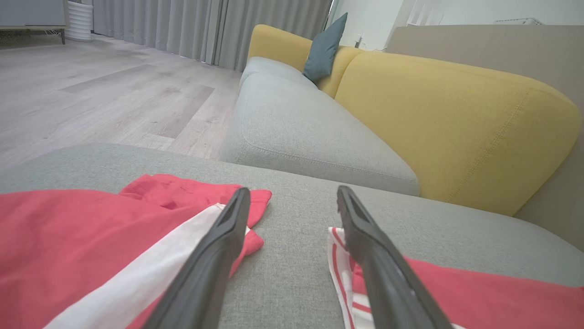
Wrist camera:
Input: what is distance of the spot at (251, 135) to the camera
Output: ~54.5cm
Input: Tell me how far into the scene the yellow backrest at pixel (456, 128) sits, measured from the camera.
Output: ~61.8cm
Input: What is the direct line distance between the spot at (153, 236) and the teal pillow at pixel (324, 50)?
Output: ~181.8cm
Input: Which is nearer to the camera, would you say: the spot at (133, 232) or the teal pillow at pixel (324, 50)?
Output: the spot at (133, 232)
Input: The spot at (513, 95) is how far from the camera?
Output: ~51.8cm
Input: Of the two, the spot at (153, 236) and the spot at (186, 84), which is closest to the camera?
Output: the spot at (153, 236)
